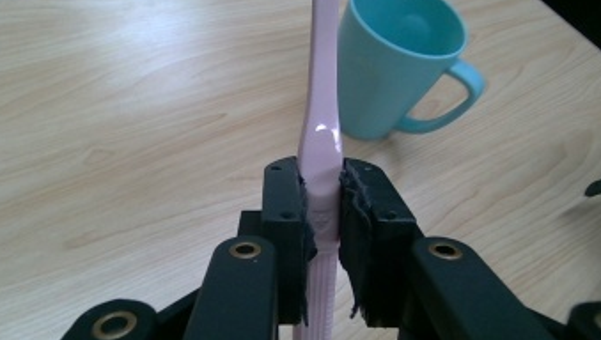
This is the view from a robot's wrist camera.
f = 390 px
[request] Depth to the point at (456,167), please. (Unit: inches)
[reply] 13.8 inches
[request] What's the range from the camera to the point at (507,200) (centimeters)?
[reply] 34.4 centimeters
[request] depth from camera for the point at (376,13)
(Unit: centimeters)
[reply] 31.6 centimeters
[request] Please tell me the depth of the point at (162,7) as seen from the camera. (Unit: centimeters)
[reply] 36.7 centimeters
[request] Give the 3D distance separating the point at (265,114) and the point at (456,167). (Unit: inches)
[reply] 7.0 inches
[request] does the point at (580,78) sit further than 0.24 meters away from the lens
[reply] yes
